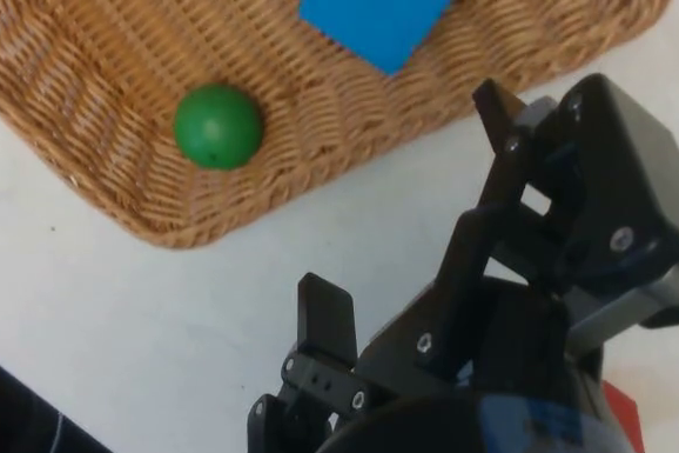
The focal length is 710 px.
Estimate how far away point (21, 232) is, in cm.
49.3
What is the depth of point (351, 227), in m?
0.441
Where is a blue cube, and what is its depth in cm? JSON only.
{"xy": [377, 26], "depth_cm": 28.6}
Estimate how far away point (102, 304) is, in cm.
52.8
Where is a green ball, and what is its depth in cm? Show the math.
Position in the image: (220, 126)
Opposite edges: (173, 126), (263, 126)
Span in pixels = 263 - 173 = 90 px
Real span: about 4.5 cm
Distance from the camera = focal length * real span / span in pixels = 710 * 4.5 / 90 = 35.5 cm
